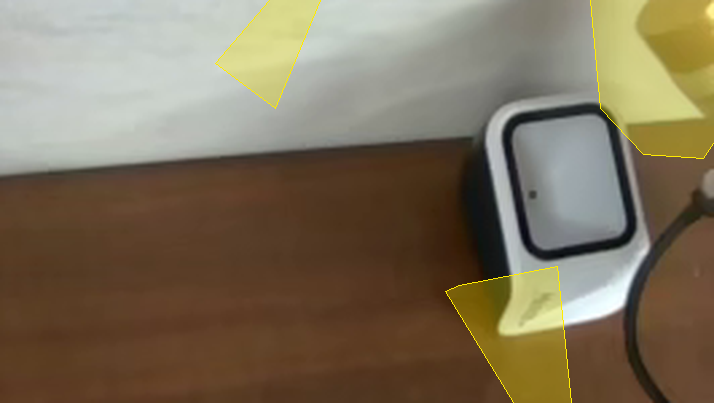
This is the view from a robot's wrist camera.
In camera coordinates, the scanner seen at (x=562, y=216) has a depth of 504 mm.
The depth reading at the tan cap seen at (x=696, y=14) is 405 mm.
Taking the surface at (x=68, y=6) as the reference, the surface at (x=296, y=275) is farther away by 120 mm.
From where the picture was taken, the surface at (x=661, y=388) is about 541 mm away.
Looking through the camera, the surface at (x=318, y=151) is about 578 mm away.
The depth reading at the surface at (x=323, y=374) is 508 mm.
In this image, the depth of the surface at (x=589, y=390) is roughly 533 mm.
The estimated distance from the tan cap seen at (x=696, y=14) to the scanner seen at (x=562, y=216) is 140 mm.
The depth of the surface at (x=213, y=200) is 549 mm.
